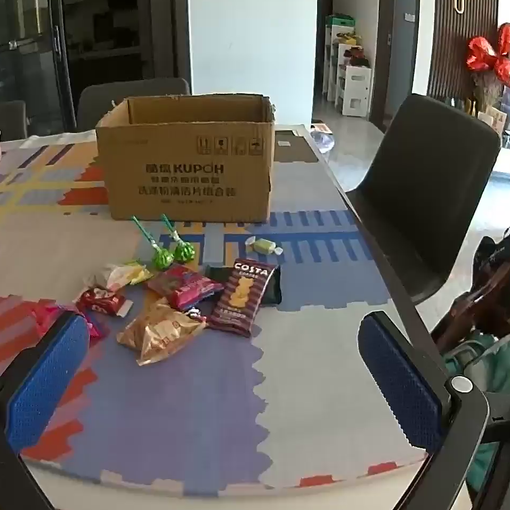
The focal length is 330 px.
Which one is physically more compact, the cardboard box at (179, 157) or the brown COSTA packet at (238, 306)?
=> the brown COSTA packet
In this wrist-camera shot, is the gold crisp bag at (161, 330) to the right or the left of the brown COSTA packet?
=> left
Which is it for the gold crisp bag at (161, 330) to reach the cardboard box at (179, 157): farther from the camera, or closer to it?
=> farther
Could you work out how the brown COSTA packet at (238, 306) must move to reach the cardboard box at (179, 157), in terms of the camera's left/right, up/down and forward/back?
=> left by 7.1 cm, then up by 16.4 cm, then forward by 9.0 cm
Determine whether the cardboard box at (179, 157) is down or up from the gold crisp bag at (161, 330) in the image.
=> up
